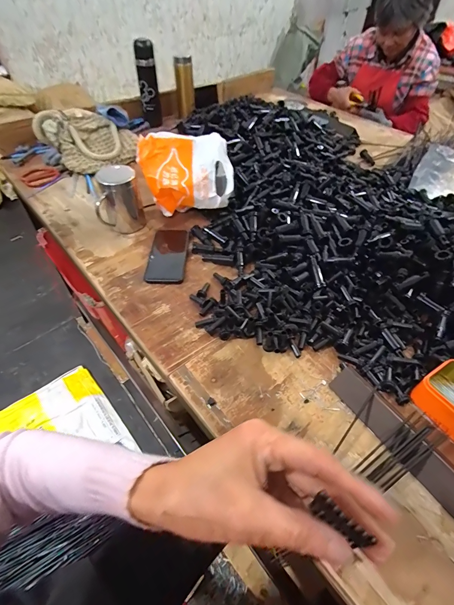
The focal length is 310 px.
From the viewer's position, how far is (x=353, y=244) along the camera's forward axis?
1.899 feet

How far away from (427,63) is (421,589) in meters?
1.592

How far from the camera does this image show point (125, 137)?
34.82 inches

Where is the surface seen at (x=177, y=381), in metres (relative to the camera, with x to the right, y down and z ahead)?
(-0.073, 0.116, 0.456)

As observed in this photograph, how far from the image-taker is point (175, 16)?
2.049m

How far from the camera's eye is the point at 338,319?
523mm

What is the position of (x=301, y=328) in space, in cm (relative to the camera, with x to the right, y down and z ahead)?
(12.3, 4.3, 51.1)

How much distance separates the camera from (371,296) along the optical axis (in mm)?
538

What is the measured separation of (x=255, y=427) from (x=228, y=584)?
943 millimetres

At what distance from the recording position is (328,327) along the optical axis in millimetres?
500

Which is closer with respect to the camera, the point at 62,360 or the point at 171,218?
the point at 171,218

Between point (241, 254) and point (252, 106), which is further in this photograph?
point (252, 106)

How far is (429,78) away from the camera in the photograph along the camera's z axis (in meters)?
1.209

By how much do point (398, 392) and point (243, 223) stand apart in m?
0.423

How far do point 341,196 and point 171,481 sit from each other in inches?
25.88

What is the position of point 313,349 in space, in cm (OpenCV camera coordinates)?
(14.0, 7.5, 49.8)

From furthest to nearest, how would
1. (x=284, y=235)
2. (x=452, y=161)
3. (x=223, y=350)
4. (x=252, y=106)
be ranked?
1. (x=252, y=106)
2. (x=452, y=161)
3. (x=284, y=235)
4. (x=223, y=350)

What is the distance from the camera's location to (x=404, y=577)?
12.63 inches

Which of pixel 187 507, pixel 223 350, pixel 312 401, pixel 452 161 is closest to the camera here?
pixel 187 507

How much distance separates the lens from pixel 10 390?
1.198 metres

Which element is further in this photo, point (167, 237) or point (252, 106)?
point (252, 106)

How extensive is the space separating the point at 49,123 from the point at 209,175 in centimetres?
50.9

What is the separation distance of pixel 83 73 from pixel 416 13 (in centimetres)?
200.5
